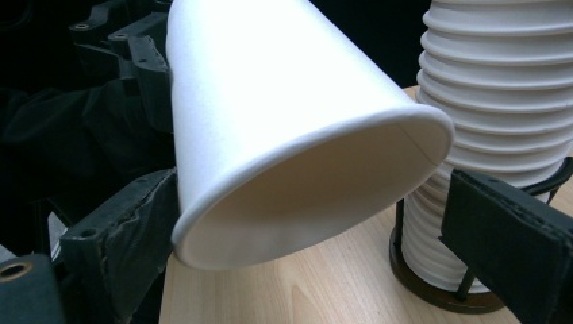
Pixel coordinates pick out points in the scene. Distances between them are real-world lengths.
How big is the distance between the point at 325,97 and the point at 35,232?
4.976 ft

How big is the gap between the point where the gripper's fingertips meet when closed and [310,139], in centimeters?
6.2

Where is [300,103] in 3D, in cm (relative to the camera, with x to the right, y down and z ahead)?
(0.3, -1.2, 6.2)

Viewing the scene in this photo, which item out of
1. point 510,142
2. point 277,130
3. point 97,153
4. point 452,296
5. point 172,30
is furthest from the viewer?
point 97,153

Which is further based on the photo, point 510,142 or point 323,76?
point 510,142

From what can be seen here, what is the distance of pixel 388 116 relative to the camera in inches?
2.38

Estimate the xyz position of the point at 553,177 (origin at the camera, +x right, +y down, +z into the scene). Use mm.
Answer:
(154, 9, 167)

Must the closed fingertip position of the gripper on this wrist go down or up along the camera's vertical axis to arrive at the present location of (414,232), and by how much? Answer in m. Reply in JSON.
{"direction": "down", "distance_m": 0.051}

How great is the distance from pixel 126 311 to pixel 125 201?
0.94 inches

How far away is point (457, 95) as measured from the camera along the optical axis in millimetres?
156

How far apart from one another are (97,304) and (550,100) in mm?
191

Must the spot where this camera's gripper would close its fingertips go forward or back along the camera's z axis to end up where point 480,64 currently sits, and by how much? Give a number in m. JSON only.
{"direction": "forward", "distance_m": 0.027}

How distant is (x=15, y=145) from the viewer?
10.82 inches

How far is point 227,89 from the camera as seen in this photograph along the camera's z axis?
0.071 metres

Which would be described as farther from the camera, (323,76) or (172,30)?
(172,30)

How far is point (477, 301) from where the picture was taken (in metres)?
0.228

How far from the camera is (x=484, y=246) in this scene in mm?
71

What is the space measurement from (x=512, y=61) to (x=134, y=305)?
171mm

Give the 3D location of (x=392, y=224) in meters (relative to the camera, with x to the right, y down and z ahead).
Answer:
(0.116, 0.069, 0.318)

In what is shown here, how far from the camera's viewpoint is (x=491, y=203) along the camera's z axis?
6.8 cm

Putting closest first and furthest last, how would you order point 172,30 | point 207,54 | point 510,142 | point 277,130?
point 277,130 → point 207,54 → point 172,30 → point 510,142

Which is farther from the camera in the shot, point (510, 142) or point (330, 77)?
point (510, 142)

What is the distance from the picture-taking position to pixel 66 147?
27.4cm

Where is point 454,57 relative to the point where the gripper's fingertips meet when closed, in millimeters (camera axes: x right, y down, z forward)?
(77, -60, 36)

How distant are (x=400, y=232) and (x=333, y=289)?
81 mm

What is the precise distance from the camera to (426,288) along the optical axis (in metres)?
0.243

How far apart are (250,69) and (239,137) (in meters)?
0.020
